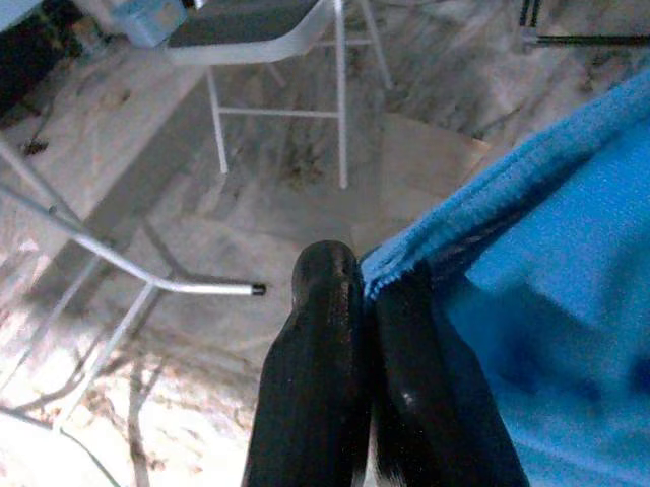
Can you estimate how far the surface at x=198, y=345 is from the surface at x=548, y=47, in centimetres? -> around 120.7 cm
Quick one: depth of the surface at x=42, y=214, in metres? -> around 0.756 m
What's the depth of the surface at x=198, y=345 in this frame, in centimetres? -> around 91.0 cm
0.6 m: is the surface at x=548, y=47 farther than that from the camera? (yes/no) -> yes
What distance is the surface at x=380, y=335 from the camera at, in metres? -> around 0.068 m
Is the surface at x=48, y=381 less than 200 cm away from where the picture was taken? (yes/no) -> yes
